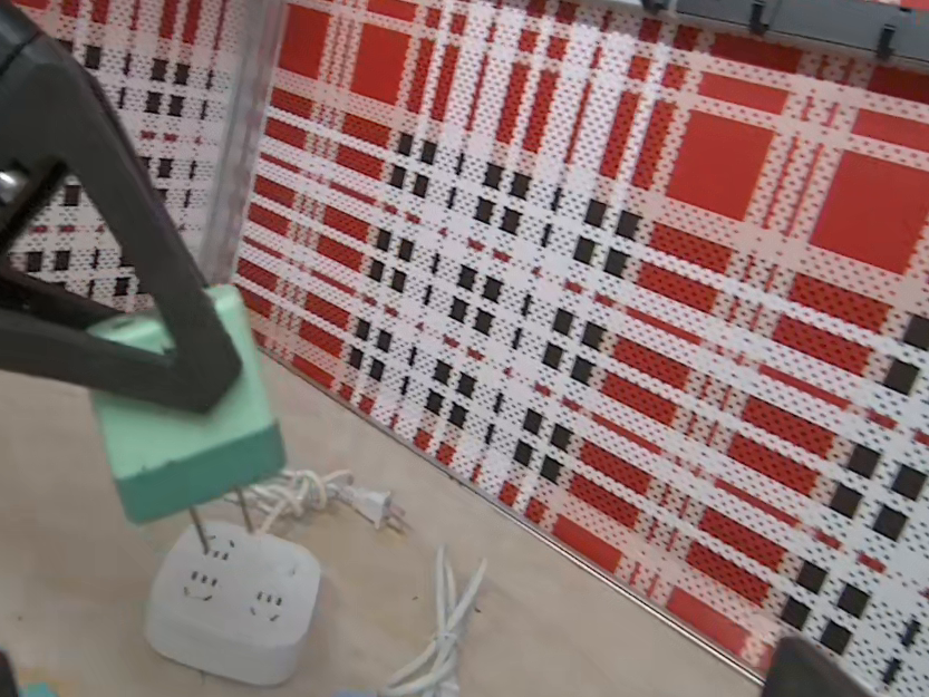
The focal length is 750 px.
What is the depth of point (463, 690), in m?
0.483
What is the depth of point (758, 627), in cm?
63.0
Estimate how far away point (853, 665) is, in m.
0.590
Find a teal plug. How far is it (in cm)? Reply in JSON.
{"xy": [177, 457], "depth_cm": 17.8}
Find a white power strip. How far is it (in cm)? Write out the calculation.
Pixel: (229, 610)
Edges: (155, 578), (309, 624)
Size in pixels = sqrt((309 - 155)^2 + (624 - 578)^2) = 161 px
Real size ≈ 9.8 cm
Distance = focal length * real size / size in pixels = 750 * 9.8 / 161 = 45.7 cm
